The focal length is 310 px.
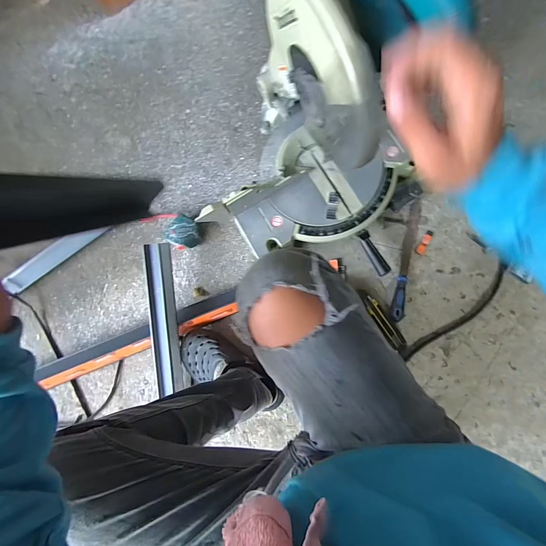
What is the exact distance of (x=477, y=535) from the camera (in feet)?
0.70

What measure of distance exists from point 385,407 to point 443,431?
0.314ft

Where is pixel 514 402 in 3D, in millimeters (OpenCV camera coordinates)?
(531, 284, 685)

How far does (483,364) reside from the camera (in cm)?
70.0

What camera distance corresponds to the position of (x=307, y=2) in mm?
349

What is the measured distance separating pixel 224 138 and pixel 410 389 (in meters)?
0.74

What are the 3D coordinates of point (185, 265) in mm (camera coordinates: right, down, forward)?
(-229, -20, 813)

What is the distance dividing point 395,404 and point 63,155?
40.41 inches

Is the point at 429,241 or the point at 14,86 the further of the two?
the point at 14,86

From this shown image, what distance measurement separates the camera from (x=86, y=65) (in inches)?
35.75

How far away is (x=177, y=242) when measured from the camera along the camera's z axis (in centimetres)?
77.1

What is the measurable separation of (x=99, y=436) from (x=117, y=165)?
0.71 m

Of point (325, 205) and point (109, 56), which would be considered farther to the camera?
point (109, 56)

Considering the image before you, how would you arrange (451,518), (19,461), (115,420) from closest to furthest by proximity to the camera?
(451,518), (19,461), (115,420)

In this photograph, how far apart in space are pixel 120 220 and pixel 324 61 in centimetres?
35.2

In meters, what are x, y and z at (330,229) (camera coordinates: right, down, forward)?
(0.130, -0.097, 0.700)

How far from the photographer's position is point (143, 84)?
2.889 feet

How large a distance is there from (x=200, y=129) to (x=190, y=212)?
0.763 feet

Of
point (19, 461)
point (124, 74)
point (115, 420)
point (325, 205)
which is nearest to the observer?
point (19, 461)

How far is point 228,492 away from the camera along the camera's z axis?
0.41 metres

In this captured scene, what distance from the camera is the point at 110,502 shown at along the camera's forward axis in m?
0.37

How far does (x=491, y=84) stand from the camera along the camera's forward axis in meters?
0.21

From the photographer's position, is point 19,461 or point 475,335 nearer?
point 19,461
